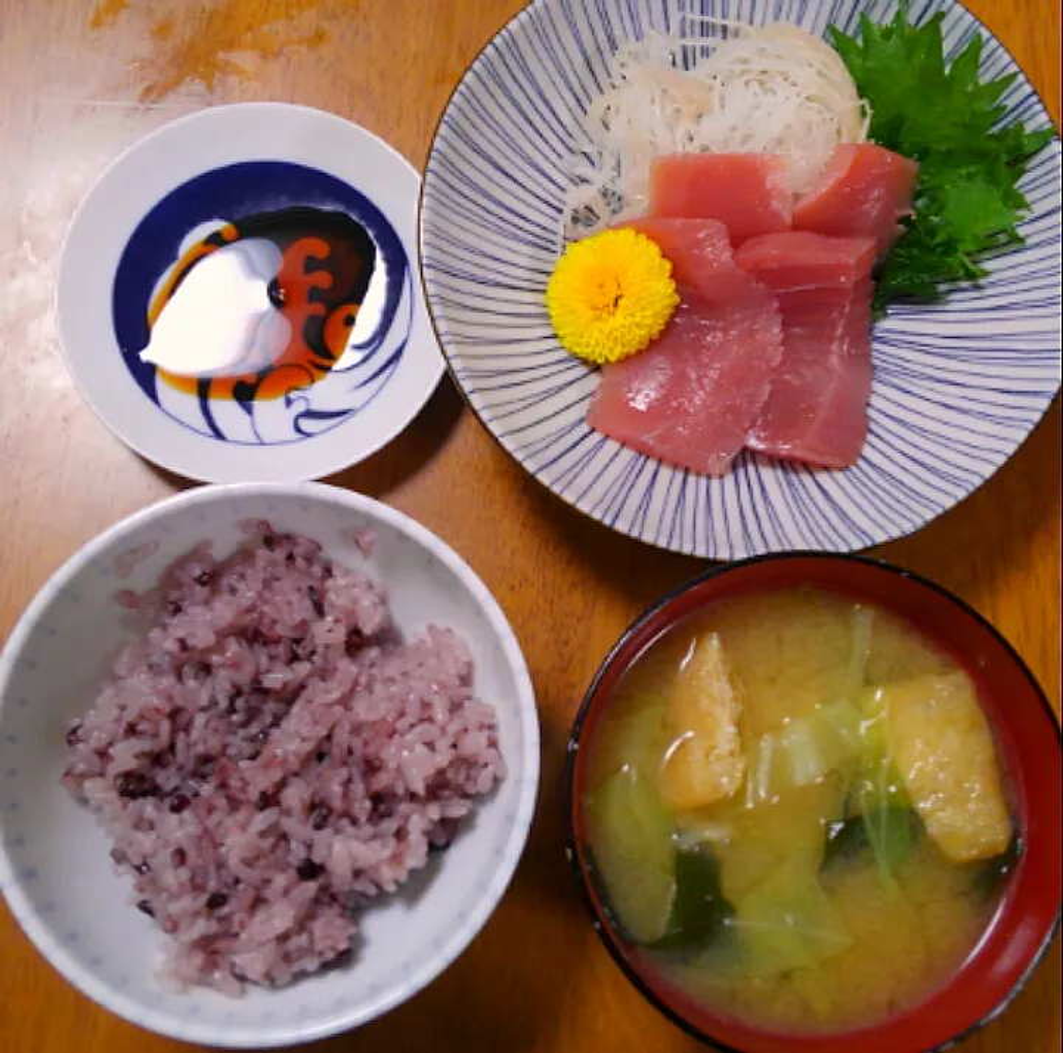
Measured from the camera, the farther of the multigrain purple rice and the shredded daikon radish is the shredded daikon radish.
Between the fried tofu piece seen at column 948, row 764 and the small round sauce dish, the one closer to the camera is the fried tofu piece.
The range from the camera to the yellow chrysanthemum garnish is 15.9 inches.
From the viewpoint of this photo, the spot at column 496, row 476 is 16.5 inches away.
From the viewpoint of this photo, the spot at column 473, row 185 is 16.1 inches away.
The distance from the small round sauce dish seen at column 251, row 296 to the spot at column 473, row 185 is 2.5 inches.
